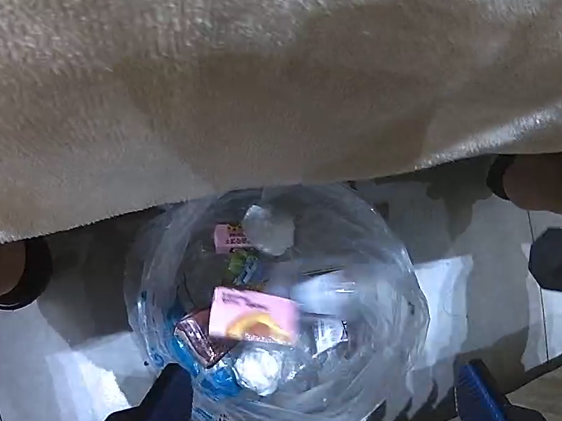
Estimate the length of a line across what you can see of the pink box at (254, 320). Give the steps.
Actual span ≈ 5.3 cm
Edge pixels: (252, 341), (257, 292)
Span in pixels = √((257 − 252)² + (341 − 292)²) = 49 px
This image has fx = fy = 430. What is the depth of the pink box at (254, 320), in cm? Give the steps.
Depth = focal length × actual span / span in pixels = 430 × 5.3 / 49 = 46.5 cm
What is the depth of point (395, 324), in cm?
40.4
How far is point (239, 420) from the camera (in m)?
0.370
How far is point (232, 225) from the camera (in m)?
0.447
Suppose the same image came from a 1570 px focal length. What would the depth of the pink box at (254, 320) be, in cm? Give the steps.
Depth = focal length × actual span / span in pixels = 1570 × 5.3 / 49 = 169.8 cm
